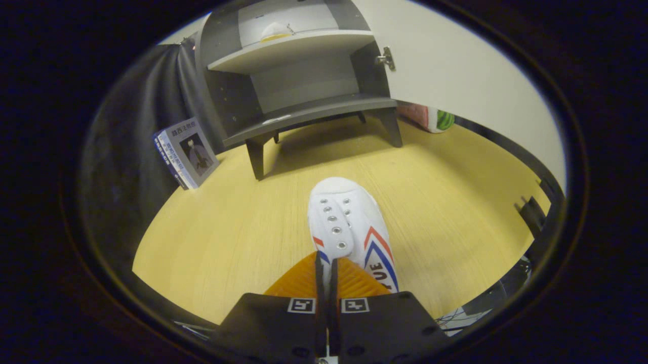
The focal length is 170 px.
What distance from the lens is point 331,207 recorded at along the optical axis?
0.190 metres

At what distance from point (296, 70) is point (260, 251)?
1.904 feet

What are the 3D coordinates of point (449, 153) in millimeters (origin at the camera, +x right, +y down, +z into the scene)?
(276, -91, 299)

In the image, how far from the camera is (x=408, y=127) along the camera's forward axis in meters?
0.450

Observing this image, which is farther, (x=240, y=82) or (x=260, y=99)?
(x=260, y=99)

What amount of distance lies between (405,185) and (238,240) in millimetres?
298

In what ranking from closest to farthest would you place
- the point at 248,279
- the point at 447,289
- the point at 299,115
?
the point at 447,289, the point at 248,279, the point at 299,115

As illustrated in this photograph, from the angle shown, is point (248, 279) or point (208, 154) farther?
point (208, 154)

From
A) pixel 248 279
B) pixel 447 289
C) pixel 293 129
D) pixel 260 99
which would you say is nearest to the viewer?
pixel 447 289

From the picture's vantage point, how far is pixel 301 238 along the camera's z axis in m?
0.219

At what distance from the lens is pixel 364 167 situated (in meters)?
0.323

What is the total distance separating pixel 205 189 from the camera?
0.409 m

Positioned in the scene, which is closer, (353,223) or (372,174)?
(353,223)

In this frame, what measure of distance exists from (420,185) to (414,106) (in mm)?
366

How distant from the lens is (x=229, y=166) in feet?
1.645

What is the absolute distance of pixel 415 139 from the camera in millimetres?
378

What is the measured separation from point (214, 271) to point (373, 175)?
1.120 ft

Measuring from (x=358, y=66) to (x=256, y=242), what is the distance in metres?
0.585

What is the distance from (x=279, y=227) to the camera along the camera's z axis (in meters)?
0.243

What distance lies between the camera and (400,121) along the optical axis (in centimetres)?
50.4

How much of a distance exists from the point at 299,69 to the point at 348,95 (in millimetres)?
196

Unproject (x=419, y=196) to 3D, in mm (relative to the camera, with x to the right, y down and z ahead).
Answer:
(141, 14, 231)

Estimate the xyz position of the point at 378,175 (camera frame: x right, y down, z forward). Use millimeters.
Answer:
(92, -28, 294)
